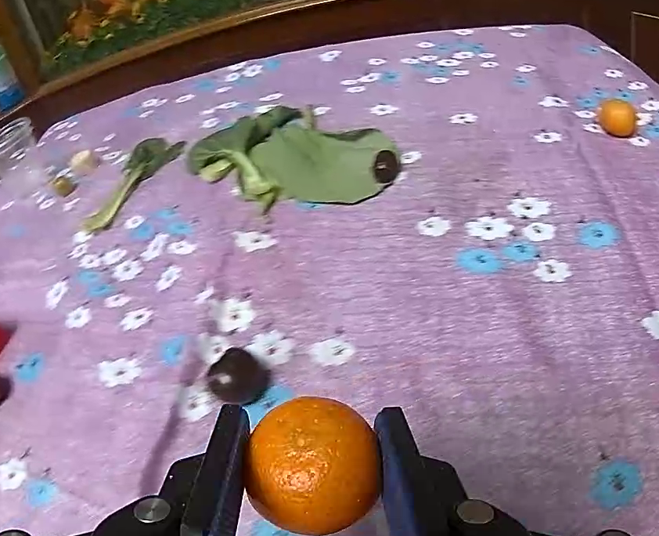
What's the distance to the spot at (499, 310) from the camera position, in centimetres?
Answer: Somewhere near 23.4 centimetres.
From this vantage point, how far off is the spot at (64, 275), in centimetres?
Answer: 34.8 centimetres, roughly.
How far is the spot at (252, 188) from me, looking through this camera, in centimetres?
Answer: 35.4 centimetres from the camera.
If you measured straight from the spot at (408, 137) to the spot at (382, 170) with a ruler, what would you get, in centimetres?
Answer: I get 7.3 centimetres.
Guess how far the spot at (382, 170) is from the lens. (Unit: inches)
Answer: Depth: 13.4 inches.
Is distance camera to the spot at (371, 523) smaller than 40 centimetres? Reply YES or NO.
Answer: YES
